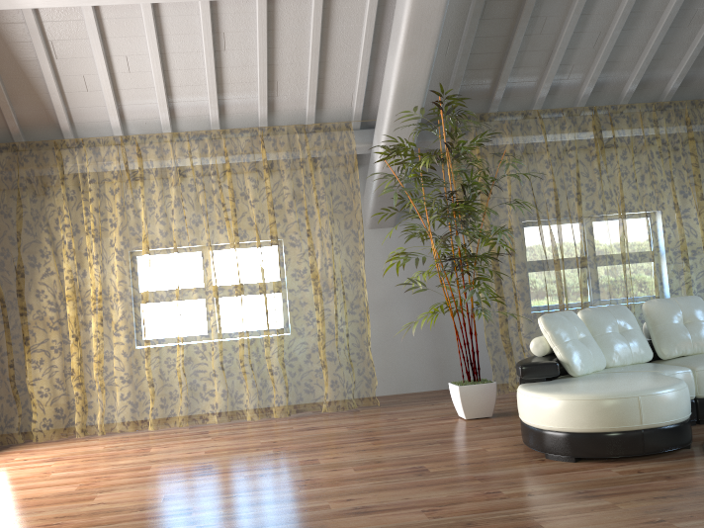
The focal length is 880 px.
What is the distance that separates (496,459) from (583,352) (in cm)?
99

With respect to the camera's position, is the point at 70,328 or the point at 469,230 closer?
the point at 469,230

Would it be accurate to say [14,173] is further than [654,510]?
Yes

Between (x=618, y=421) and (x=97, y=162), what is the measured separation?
12.5 m

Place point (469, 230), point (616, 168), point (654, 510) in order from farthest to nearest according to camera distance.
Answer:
point (616, 168) → point (469, 230) → point (654, 510)

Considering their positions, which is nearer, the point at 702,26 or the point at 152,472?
the point at 152,472

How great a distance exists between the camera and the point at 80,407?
23075 millimetres

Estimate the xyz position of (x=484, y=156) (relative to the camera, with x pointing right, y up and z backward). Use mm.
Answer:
(2036, 1658, -13537)

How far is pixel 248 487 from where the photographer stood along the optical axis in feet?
16.0

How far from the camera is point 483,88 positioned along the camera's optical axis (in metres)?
7.93

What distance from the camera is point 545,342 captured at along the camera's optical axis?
18.5 feet

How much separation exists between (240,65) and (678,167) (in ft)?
27.2

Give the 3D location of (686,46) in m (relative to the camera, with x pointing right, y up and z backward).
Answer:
(2.98, 1.93, -7.82)

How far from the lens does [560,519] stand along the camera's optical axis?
12.2 feet

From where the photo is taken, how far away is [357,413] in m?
7.51

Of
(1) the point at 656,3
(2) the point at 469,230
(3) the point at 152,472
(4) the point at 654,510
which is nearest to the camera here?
(4) the point at 654,510

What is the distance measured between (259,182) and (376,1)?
8.34 metres

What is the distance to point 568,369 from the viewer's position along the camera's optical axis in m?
5.52

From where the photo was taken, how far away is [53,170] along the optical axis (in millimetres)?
15821

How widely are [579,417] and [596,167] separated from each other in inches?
358

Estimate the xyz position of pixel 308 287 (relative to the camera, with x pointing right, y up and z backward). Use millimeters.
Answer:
(-702, -376, -14275)

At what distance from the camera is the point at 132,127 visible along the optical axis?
25.3ft

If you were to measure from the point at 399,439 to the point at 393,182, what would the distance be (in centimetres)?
278
